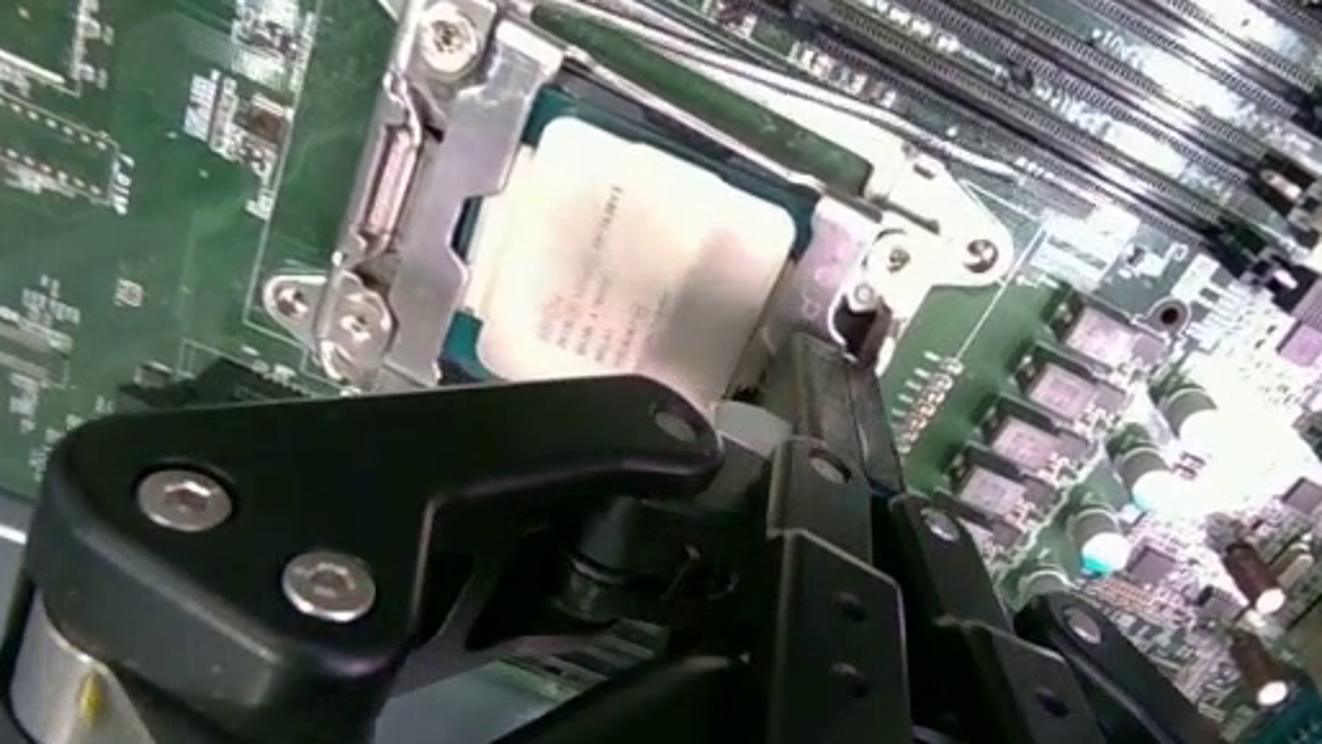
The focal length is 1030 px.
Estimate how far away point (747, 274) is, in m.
0.15
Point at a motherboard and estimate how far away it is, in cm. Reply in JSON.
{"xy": [81, 160], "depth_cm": 15.4}
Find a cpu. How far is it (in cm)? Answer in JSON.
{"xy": [631, 269], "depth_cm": 15.1}
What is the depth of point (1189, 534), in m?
0.18
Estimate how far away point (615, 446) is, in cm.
10.3
